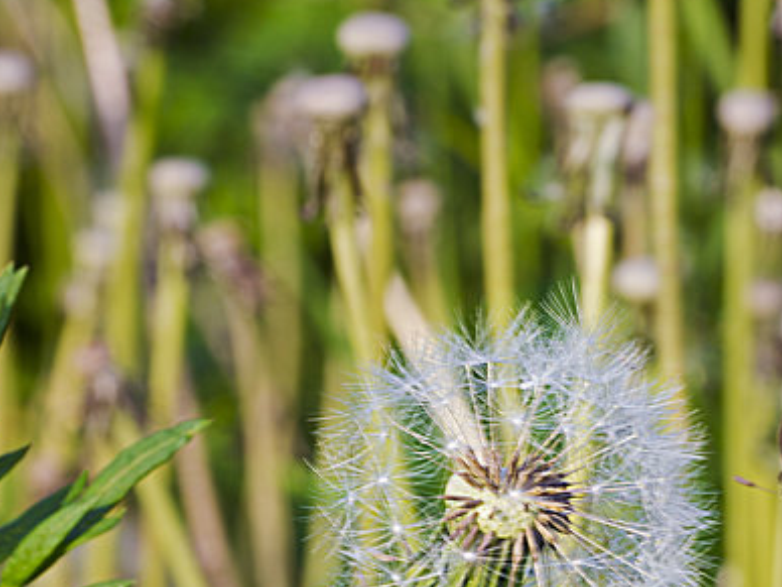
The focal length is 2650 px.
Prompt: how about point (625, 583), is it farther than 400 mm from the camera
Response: no

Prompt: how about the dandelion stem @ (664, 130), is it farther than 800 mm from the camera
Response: no

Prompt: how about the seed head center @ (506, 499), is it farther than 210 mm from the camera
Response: yes

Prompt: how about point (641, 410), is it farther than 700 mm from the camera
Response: no

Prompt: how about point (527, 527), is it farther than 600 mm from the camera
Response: no

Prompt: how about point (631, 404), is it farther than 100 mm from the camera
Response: yes

